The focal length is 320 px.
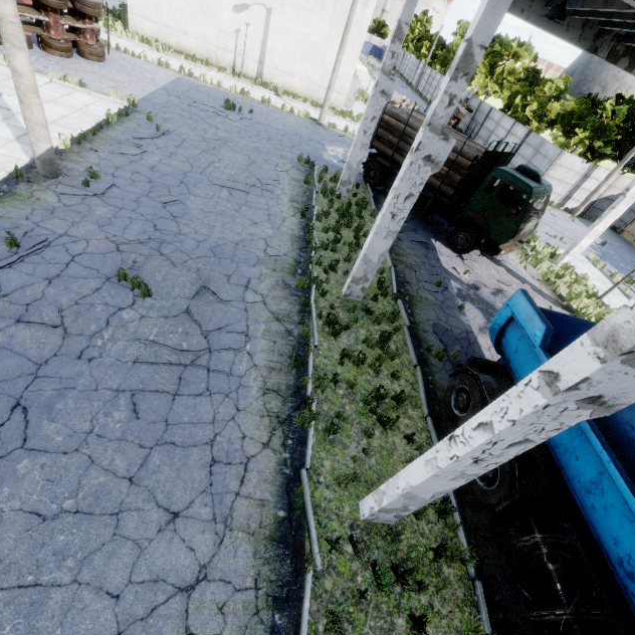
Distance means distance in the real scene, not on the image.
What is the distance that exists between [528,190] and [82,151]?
1604cm

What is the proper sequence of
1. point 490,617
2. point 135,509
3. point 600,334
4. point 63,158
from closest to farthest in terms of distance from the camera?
point 600,334 → point 135,509 → point 490,617 → point 63,158

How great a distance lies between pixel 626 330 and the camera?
7.79ft

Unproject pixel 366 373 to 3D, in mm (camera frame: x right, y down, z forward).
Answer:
(1233, 1410, 8109)

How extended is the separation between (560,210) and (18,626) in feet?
118

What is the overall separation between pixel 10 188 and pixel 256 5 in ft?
75.5

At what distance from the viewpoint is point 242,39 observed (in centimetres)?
2356

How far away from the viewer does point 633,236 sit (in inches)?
985

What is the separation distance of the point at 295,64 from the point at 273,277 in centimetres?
2366

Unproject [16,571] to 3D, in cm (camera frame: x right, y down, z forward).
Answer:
(-379, 320, 408)

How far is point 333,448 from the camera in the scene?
6471mm

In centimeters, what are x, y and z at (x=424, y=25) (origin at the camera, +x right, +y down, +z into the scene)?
(2304, -6272, 6887)

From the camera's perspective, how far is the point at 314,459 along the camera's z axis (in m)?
6.21

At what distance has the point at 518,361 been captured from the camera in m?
6.42

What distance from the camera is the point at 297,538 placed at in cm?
524

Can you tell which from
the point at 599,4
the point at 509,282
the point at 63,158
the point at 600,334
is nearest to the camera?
the point at 600,334

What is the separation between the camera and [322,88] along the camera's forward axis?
84.1ft

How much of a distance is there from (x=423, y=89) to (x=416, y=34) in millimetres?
26979

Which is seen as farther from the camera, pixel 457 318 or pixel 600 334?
pixel 457 318

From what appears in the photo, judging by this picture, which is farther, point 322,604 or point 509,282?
point 509,282

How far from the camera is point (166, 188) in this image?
1101 cm

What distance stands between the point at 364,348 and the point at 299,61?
25812mm

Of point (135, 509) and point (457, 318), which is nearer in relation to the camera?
point (135, 509)
